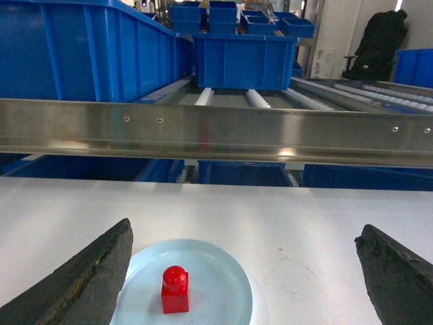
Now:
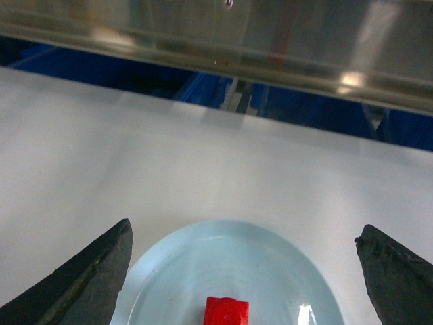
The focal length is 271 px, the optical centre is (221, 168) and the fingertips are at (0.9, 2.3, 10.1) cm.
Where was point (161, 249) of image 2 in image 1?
[132, 264]
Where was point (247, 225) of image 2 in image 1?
[188, 240]
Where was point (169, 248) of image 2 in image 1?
[137, 263]
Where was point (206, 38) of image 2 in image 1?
[150, 139]
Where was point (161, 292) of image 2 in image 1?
[135, 289]
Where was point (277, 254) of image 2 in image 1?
[208, 255]
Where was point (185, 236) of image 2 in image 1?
[148, 254]
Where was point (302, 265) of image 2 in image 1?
[223, 258]
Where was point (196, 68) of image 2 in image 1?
[146, 156]
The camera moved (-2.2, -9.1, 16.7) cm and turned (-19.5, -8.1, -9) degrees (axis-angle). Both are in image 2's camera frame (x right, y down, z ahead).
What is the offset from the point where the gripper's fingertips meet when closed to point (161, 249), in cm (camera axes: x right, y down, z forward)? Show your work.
Match in image 1: (132, 264)
Lens distortion: small
With the camera's turn undone = (132, 264) rotated by (19.5, 8.1, 9) degrees = (171, 156)
Shift in y = 156 - 249 = -93 px
Pixels from centre = 156 - 168 = -12 px
Depth = (focal length * move down - pixels from centre * move ahead) / shift = (271 * (-9.1) - (-12) * 16.7) / (-93) = (-2466.1 - (-200.4)) / (-93) = -2265.7 / (-93) = 24.4 cm
Right of the camera = (x - centre x) * depth / focal length = (161 - 221) * 24.4 / 271 = -5.4 cm
Down from the camera = (y - centre y) * depth / focal length = (249 - 168) * 24.4 / 271 = 7.3 cm
Offset = (right, down, depth) - fingertips = (-5.4, 7.3, 24.4) - (0.9, 2.3, 10.1) = (-6.3, 5.0, 14.3) cm
Between the fingers? no
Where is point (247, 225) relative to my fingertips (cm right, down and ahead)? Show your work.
Match in image 1: (188, 240)
Lens distortion: small
With the camera's turn undone = (188, 240) rotated by (19.5, 8.1, 9) degrees = (224, 143)
Shift in y = 143 - 225 = -82 px
Pixels from centre = 143 - 168 = -25 px
Depth = (focal length * move down - pixels from centre * move ahead) / shift = (271 * (-9.1) - (-25) * 16.7) / (-82) = (-2466.1 - (-417.5)) / (-82) = -2048.6 / (-82) = 25.0 cm
Right of the camera = (x - centre x) * depth / focal length = (247 - 221) * 25.0 / 271 = 2.4 cm
Down from the camera = (y - centre y) * depth / focal length = (225 - 168) * 25.0 / 271 = 5.3 cm
Offset = (right, down, depth) - fingertips = (2.4, 5.3, 25.0) - (0.9, 2.3, 10.1) = (1.5, 3.0, 14.9) cm
Between the fingers? no
